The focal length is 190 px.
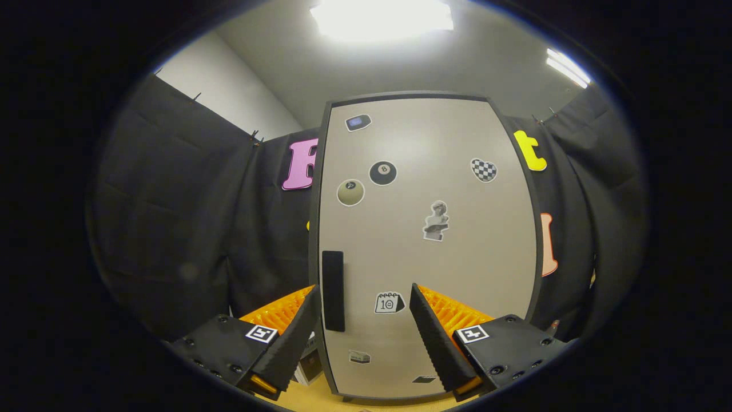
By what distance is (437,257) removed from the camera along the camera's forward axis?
237mm

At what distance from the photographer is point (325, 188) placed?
29.9 centimetres

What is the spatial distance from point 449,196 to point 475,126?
17.6cm

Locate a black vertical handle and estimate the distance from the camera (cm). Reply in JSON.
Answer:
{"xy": [333, 290], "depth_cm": 24.0}

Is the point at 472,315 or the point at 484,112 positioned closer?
the point at 472,315

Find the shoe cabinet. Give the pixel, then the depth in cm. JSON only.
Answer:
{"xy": [457, 252], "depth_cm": 23.3}

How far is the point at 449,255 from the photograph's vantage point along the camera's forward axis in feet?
0.770

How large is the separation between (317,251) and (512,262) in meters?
0.297

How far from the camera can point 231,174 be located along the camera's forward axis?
908 millimetres

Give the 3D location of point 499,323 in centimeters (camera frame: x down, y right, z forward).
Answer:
(6.5, 6.6, 6.2)

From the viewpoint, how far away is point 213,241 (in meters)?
0.736

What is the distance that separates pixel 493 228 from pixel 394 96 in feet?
1.160

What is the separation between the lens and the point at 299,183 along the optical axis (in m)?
0.809

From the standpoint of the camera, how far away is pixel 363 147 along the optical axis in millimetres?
305

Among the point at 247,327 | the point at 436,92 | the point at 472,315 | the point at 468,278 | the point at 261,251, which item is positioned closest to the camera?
the point at 247,327

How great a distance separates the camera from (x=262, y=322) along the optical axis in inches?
2.94

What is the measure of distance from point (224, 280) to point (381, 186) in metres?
1.059

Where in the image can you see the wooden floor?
(320, 397)

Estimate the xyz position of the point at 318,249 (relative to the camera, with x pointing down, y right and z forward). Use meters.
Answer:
(0.063, -0.080, 0.275)

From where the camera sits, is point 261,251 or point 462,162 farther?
point 261,251
